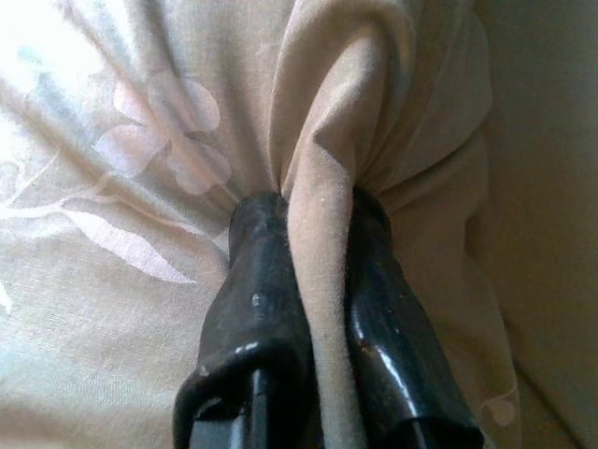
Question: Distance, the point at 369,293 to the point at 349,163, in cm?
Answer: 2.2 centimetres.

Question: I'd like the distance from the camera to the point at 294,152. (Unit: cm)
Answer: 7.1 centimetres.

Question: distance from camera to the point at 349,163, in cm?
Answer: 6.4 centimetres.

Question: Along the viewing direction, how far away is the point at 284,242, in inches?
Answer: 2.5 inches.

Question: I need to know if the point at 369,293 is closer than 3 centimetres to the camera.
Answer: No.

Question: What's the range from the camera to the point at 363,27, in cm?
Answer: 6.7 centimetres.

